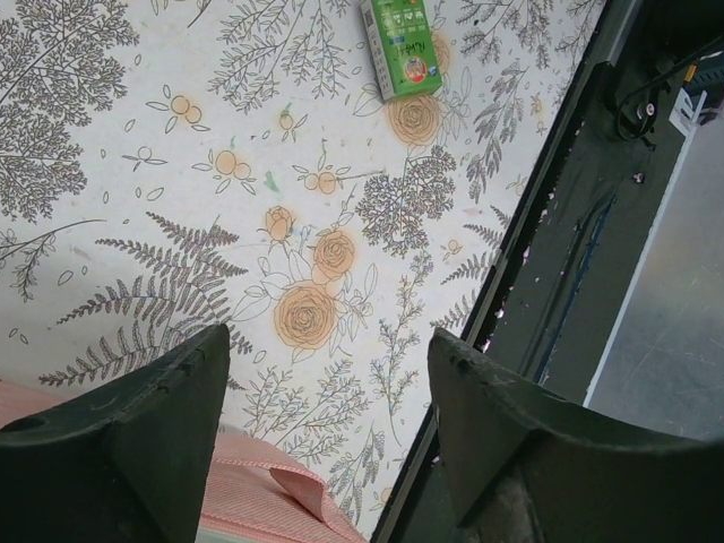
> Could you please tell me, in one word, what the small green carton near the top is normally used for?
Packaging
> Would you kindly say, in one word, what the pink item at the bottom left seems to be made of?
Fabric
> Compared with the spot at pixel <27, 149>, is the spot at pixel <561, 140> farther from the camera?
yes
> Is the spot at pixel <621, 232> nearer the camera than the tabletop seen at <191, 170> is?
no
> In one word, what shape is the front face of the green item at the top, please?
Rectangular
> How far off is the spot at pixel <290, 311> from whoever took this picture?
That's 284 millimetres.
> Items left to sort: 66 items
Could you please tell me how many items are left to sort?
66 items
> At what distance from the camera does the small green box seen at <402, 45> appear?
Maybe 290 millimetres.
